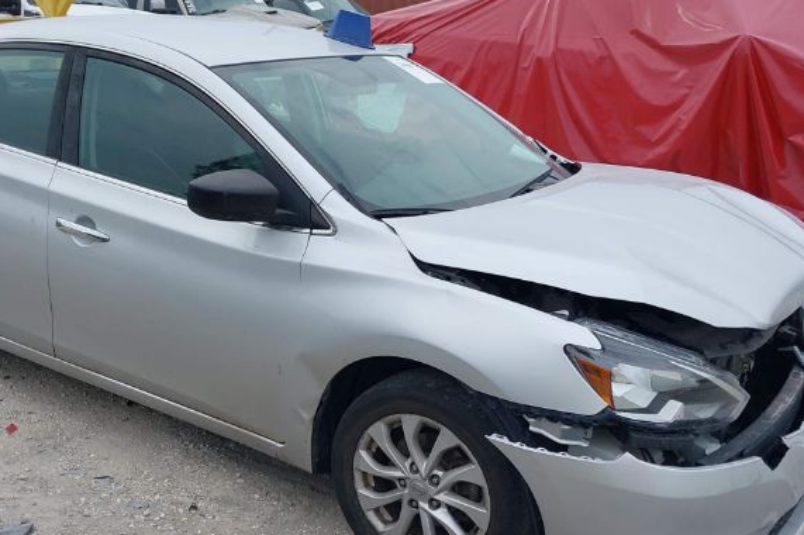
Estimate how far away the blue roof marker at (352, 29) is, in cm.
432.4
